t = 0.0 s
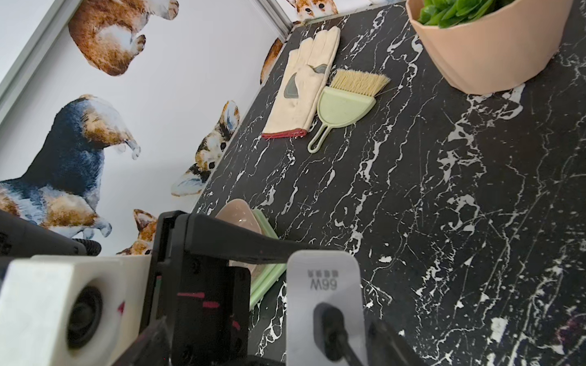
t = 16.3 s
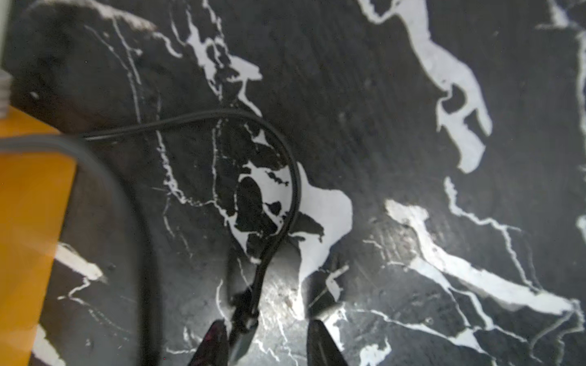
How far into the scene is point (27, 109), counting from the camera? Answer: Its depth is about 8.2 centimeters.
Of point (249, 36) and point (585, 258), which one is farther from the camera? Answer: Point (585, 258), it's more distant.
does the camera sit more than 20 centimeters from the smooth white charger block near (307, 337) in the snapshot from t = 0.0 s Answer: no
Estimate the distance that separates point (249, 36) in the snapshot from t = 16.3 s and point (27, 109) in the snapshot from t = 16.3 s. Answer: Somewhere around 7.6 centimeters.
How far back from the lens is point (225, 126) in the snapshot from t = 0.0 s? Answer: Somewhere near 76.7 centimeters.
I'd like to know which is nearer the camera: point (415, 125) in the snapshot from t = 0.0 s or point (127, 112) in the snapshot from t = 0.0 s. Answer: Point (415, 125) in the snapshot from t = 0.0 s, by the look of it.
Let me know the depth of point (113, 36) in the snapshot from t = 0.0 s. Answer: I'd say 54.6 centimeters.
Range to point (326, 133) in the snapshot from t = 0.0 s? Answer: The depth is 49.2 centimeters.
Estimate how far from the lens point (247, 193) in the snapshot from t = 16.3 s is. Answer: 9.1 centimeters.
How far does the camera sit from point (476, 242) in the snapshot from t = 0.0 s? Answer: 29.7 centimeters from the camera.
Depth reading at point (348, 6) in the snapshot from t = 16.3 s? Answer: Maybe 7.7 centimeters.
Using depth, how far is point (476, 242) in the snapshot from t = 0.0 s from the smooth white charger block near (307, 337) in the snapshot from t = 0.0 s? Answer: I'd say 27.0 centimeters.
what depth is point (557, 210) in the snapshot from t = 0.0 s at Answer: Depth: 27.3 centimeters.
